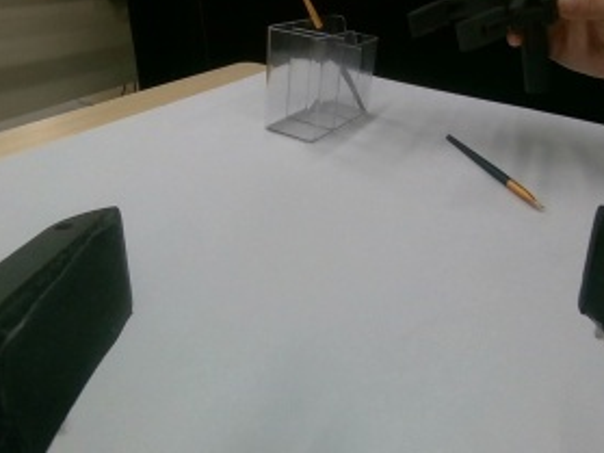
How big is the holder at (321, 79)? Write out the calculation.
Actual size ≈ 10.3 cm
Edge pixels: (318, 140), (321, 31)
Size in the image = √((321 - 318)² + (140 - 31)²) = 109 px
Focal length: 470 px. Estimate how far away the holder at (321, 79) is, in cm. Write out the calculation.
Distance = focal length · actual size / size in the image = 470 · 10.3 / 109 = 44.4 cm
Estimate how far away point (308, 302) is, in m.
0.264
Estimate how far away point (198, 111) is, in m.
0.510
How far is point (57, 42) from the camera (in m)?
1.542
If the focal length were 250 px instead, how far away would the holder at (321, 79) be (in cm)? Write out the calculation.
Distance = focal length · actual size / size in the image = 250 · 10.3 / 109 = 23.6 cm
